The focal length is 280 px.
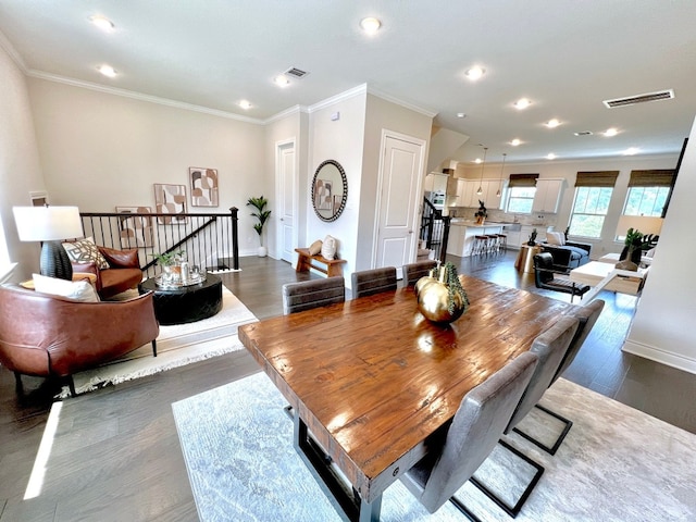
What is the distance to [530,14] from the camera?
2166mm

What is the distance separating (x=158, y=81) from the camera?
4.08m

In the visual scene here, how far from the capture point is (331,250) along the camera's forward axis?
4.52 metres

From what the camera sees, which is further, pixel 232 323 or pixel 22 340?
pixel 232 323

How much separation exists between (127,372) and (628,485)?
327 centimetres

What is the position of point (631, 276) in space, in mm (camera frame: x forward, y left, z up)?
(3070, -3098, -172)

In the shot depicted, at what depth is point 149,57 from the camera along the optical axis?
3.33 metres

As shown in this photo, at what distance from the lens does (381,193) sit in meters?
4.36

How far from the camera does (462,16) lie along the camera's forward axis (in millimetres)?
2240

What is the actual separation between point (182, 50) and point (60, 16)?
0.97 m

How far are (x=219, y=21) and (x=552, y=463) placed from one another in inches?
163

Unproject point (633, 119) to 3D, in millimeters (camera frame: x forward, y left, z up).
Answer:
(4500, -4576, 2275)

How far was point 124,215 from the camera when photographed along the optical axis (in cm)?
399

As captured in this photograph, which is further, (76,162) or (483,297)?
(76,162)

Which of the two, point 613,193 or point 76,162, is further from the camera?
point 613,193

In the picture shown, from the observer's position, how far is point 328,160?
4621 millimetres

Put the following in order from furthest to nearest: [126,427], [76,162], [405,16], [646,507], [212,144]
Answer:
[212,144] → [76,162] → [405,16] → [126,427] → [646,507]

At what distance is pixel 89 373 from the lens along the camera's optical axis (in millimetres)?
2129

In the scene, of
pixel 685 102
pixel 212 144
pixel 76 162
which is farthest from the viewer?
pixel 212 144

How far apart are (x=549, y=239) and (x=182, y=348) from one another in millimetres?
7959

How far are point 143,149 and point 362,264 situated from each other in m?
4.37

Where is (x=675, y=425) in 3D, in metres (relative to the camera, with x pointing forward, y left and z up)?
(1.94, -2.26, -1.14)

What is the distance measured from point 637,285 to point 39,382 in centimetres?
576
